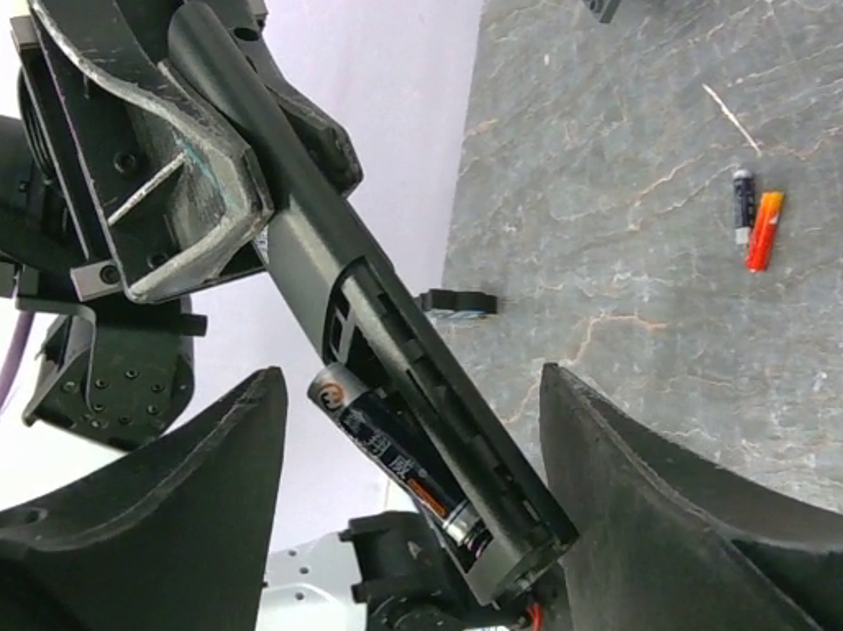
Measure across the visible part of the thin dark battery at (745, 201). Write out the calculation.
Actual size ≈ 4.3 cm
Edge pixels: (744, 169), (747, 244)
Size in pixels = sqrt((747 - 744)^2 + (244 - 169)^2) = 75 px
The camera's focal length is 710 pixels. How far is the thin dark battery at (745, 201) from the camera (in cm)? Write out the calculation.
Distance from the camera = focal length * actual size / size in pixels = 710 * 4.3 / 75 = 40.7 cm
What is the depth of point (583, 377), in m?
0.524
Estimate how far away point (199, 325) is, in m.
0.313
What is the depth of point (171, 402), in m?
0.323
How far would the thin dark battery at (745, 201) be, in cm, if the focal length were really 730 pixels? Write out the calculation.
Distance from the camera = focal length * actual size / size in pixels = 730 * 4.3 / 75 = 41.9 cm
